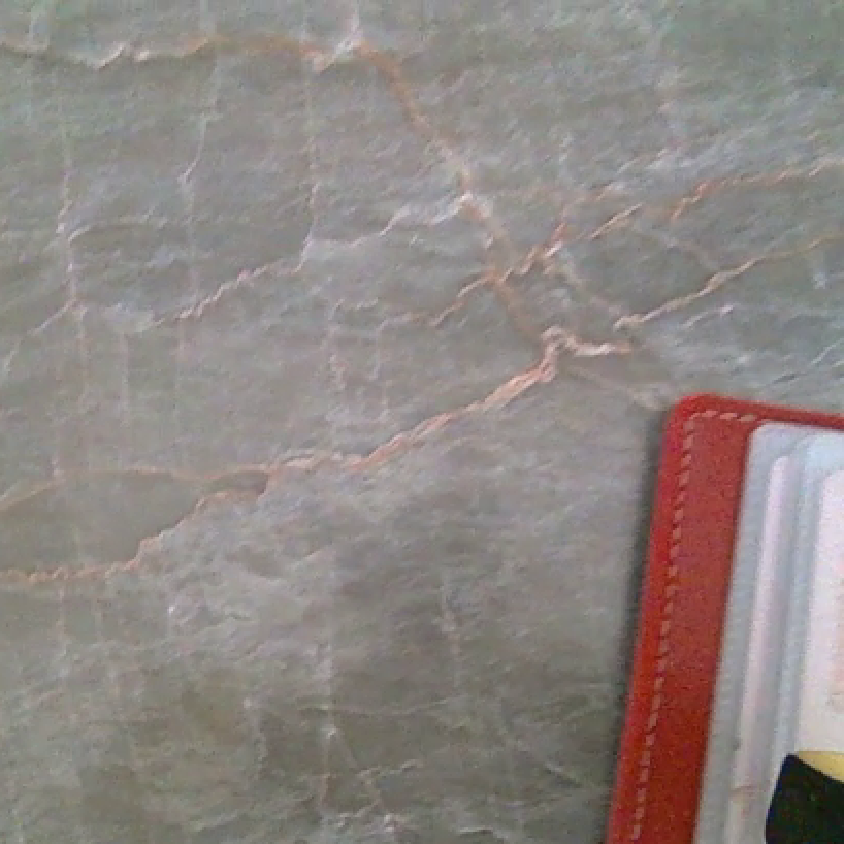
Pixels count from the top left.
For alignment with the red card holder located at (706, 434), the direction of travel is right.
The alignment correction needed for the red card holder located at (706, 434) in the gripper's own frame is 2 in right and 1 in up.
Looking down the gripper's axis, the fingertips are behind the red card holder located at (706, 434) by 2 in.
